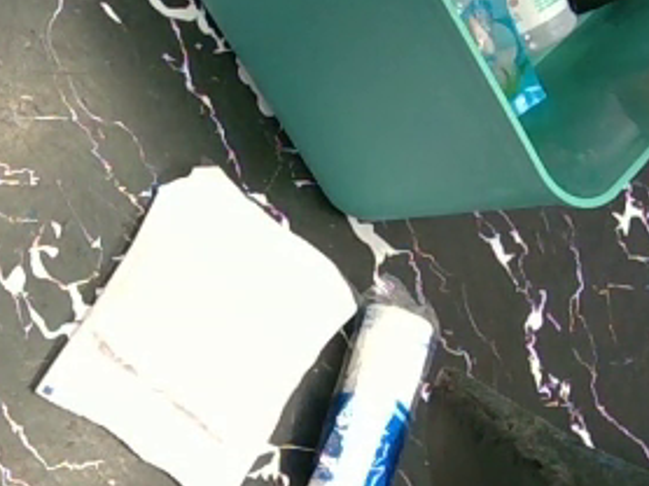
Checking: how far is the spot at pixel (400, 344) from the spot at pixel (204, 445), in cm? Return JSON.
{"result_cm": 8.9}
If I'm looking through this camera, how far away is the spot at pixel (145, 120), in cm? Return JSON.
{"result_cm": 34.8}
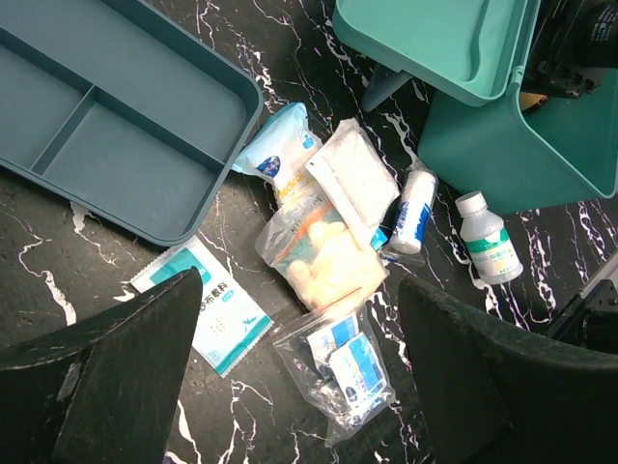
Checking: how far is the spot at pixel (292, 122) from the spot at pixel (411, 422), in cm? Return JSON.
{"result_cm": 30.6}
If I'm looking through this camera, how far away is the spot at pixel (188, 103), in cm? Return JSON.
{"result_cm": 30.8}
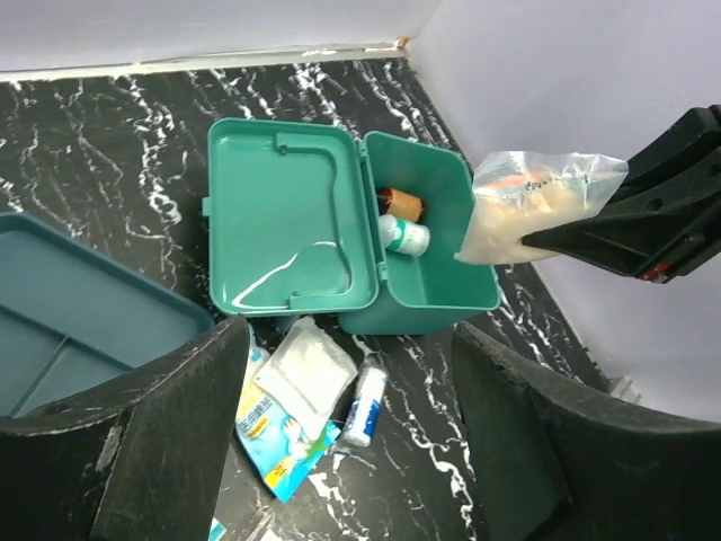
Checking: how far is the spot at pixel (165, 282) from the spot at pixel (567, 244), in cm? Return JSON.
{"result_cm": 37.3}
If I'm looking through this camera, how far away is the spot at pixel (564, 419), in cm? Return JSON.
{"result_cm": 7.0}
